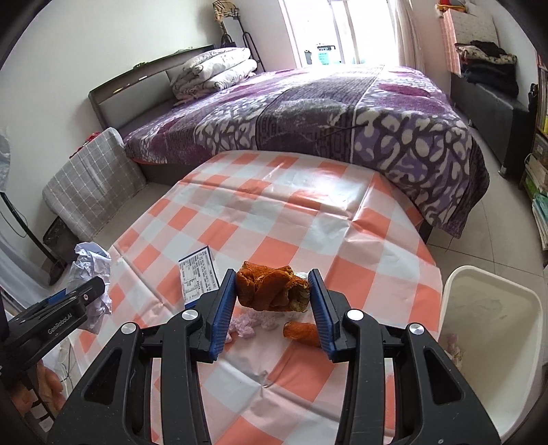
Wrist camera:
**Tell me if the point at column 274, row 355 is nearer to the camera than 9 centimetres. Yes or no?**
No

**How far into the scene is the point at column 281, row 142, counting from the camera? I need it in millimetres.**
It's 506 millimetres away.

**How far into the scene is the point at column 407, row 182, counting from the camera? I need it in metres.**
About 0.373 metres.

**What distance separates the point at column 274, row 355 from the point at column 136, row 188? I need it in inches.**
Around 57.7 inches.

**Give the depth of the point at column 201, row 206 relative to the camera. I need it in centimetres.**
Depth: 41.6 centimetres.

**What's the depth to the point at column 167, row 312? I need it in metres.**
Estimated at 0.261 metres.

